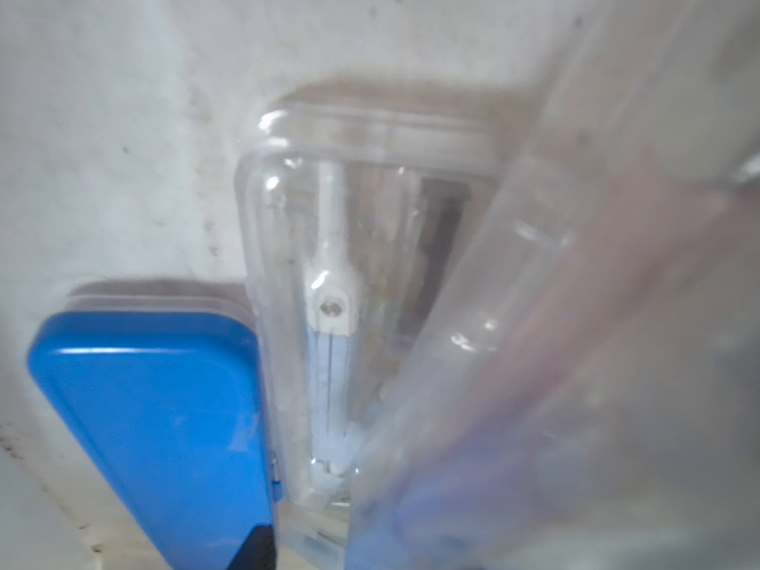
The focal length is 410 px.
Please state the horizontal and vertical adjustment that aligns the gripper's axis with the blue case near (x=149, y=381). In centimeters, please. 4.9 cm left, then 2.9 cm up
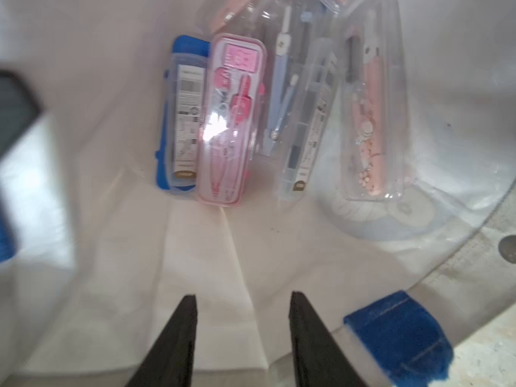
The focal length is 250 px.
Please state the horizontal and vertical adjustment that aligns the gripper's axis with the pink case near (x=237, y=61). In centimeters, please. 0.1 cm left, then 7.0 cm up
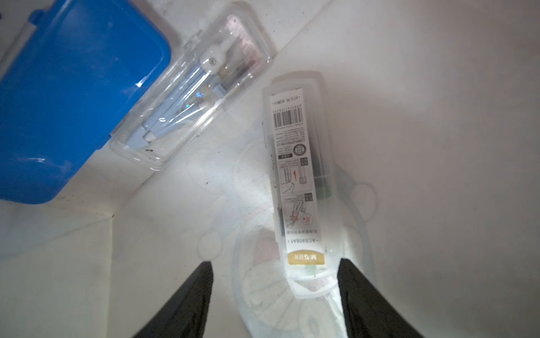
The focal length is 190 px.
Please state the horizontal and vertical adjustment that aligns the gripper's axis with the blue case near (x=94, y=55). In centimeters, please. 9.3 cm left, then 9.2 cm up
